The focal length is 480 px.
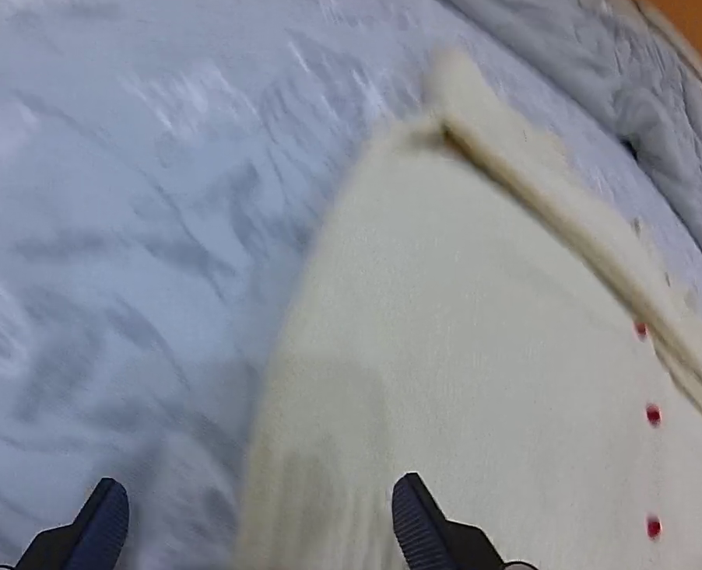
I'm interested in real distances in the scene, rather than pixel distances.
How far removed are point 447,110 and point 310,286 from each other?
20.8 cm

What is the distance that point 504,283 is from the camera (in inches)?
10.06

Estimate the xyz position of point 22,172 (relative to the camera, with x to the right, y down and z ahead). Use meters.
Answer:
(-0.125, -0.050, 0.155)

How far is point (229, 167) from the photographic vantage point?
0.211 m

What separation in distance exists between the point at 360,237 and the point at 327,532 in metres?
0.126

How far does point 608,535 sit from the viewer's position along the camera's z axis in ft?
0.635

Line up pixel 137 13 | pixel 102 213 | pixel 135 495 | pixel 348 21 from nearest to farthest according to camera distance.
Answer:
pixel 135 495, pixel 102 213, pixel 137 13, pixel 348 21

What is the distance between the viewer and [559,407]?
22.2 centimetres

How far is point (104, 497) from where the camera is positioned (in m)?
0.089

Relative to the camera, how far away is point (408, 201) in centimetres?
25.2

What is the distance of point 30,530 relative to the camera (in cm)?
9.2

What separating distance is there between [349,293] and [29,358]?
11.9 cm

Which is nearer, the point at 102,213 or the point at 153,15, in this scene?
the point at 102,213

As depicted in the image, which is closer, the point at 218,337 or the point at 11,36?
the point at 218,337

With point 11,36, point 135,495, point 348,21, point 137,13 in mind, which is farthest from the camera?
point 348,21

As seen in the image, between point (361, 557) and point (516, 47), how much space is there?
1.019 m

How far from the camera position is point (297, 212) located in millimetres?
215

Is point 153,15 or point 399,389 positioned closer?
point 399,389

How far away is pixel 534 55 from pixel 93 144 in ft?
3.189

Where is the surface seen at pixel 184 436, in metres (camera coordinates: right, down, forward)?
(-0.049, 0.044, 0.131)

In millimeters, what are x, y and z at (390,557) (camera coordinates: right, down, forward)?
(15, 84, 135)

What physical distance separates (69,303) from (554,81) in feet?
3.439

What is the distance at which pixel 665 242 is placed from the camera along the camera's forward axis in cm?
68.2
